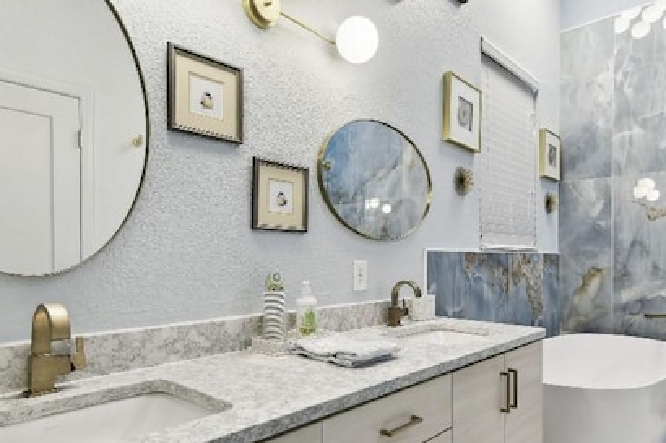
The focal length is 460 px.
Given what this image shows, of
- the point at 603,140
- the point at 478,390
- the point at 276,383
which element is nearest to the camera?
the point at 276,383

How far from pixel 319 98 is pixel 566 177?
8.89ft

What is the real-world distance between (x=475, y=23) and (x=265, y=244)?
1927mm

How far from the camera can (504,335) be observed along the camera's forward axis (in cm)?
166

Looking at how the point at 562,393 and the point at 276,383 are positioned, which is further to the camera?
the point at 562,393

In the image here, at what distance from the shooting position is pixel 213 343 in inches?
52.1

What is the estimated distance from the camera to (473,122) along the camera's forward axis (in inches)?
99.7

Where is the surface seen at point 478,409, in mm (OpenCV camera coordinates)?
(448, 580, 1352)

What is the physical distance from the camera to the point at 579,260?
3496 millimetres

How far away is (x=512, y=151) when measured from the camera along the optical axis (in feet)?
9.78

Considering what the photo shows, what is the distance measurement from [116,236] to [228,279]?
0.34 m

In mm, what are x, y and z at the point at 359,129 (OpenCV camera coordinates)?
(112, -364, 1871)

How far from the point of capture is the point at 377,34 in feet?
6.23

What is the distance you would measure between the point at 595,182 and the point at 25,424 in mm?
3732

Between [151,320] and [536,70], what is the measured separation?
3.17 metres

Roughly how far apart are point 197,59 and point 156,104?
19 cm

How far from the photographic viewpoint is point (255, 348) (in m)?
1.35

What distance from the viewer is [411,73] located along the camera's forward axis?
2.16m

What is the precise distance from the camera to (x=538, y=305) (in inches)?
124

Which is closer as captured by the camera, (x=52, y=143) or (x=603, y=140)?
(x=52, y=143)

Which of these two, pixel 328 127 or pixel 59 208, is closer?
pixel 59 208

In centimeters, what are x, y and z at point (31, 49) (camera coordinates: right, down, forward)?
(-66, -37, 108)

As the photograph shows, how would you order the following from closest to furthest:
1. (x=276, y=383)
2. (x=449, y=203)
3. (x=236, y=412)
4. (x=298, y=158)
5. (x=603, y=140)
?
(x=236, y=412)
(x=276, y=383)
(x=298, y=158)
(x=449, y=203)
(x=603, y=140)
